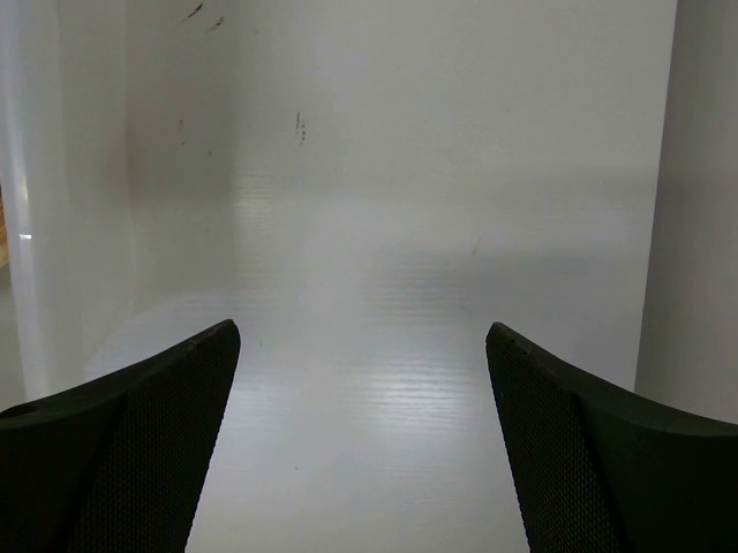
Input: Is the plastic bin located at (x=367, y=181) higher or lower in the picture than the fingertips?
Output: Higher.
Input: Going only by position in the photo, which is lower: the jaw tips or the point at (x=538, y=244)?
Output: The jaw tips.
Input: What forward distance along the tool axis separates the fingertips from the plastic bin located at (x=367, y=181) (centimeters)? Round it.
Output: 14 centimeters.
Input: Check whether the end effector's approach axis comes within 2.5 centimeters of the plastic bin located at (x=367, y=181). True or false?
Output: False.
